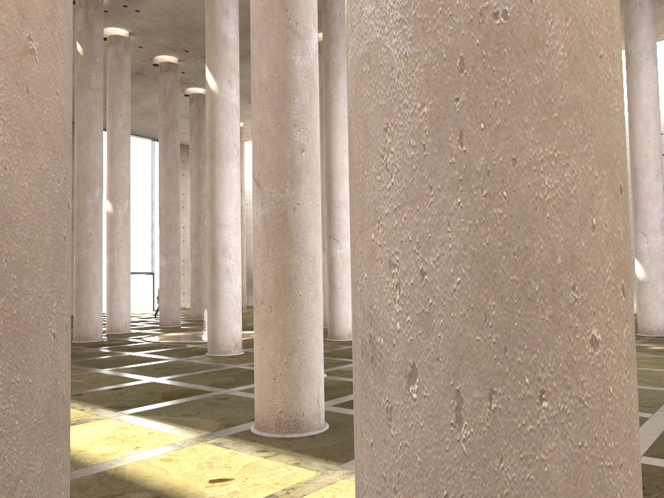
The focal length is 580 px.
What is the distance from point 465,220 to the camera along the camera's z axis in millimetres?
1369

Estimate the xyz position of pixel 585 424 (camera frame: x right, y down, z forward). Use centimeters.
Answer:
(59, 41, 134)

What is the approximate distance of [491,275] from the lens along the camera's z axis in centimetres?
135

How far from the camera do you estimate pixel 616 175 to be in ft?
4.78

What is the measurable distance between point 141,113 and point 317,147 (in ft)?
84.8

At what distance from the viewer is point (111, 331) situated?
1938 cm

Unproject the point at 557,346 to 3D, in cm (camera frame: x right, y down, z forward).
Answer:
(52, 23, 133)

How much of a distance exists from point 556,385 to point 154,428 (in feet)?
20.2

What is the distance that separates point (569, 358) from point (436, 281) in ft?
1.15

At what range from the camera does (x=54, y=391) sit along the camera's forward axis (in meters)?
2.18

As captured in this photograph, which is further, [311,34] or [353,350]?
[311,34]

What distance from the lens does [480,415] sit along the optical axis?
4.39 ft

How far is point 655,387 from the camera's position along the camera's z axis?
8.50 meters

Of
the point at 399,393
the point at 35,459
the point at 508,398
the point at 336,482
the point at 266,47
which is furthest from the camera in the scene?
the point at 266,47

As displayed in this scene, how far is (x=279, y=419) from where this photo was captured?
621 cm

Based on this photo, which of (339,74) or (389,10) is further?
(339,74)

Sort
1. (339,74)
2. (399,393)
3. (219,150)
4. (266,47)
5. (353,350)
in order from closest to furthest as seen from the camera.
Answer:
1. (399,393)
2. (353,350)
3. (266,47)
4. (219,150)
5. (339,74)

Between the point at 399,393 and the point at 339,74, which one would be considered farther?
the point at 339,74

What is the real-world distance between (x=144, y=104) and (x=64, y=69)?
2813 cm

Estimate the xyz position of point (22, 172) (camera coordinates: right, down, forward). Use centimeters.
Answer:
(-111, -27, 207)

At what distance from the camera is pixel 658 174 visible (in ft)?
51.5

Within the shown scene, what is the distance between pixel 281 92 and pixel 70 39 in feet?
13.6

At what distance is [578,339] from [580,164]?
0.42m
